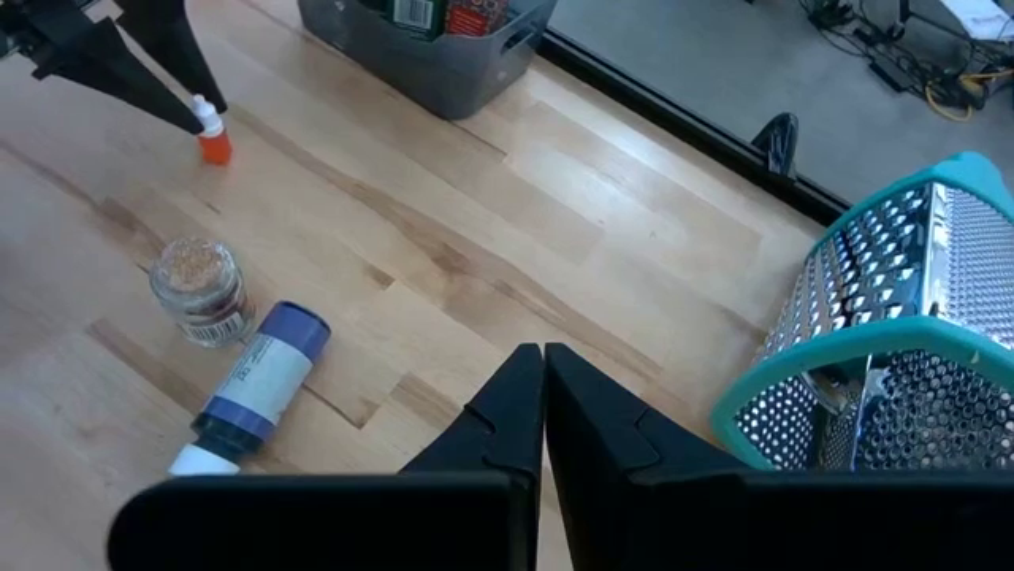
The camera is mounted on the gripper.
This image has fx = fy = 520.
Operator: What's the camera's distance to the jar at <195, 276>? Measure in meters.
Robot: That's 0.249 m.
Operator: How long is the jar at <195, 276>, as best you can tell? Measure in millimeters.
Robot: Around 63 mm long.
